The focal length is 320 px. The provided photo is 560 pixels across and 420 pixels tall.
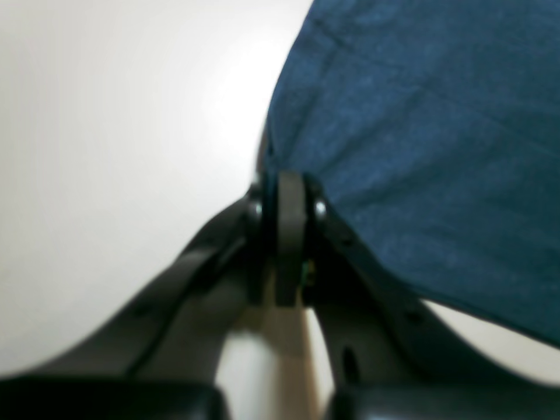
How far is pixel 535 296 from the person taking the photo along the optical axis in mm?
130

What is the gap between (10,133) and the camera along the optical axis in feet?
0.382

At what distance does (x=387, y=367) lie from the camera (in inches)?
2.38

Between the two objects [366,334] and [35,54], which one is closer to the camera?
[366,334]

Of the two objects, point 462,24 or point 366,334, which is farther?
point 462,24

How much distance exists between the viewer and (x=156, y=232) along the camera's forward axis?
115 millimetres

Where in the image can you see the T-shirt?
[469,146]

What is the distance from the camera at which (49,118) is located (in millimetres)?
119

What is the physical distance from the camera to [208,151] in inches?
4.85

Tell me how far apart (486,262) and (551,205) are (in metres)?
0.043

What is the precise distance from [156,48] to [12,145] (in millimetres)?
66

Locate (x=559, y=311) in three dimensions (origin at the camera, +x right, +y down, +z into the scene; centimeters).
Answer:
(11.4, 4.1, 12.8)

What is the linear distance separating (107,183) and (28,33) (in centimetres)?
7.3

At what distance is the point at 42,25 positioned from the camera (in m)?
0.127

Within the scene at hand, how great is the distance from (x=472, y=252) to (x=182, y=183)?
0.121 meters

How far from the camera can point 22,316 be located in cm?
10.6

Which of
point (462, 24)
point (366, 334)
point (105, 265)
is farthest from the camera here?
point (462, 24)

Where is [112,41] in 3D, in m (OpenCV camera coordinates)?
(-0.068, -0.068, 0.128)
